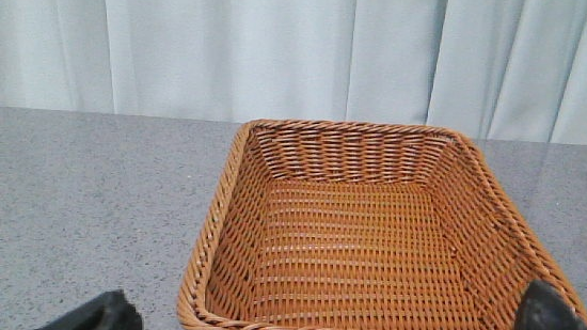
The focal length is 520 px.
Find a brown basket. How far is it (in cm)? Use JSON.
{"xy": [364, 252], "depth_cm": 45.1}
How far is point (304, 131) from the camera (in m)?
0.553
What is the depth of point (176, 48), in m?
0.678
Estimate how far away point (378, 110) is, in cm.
73.0
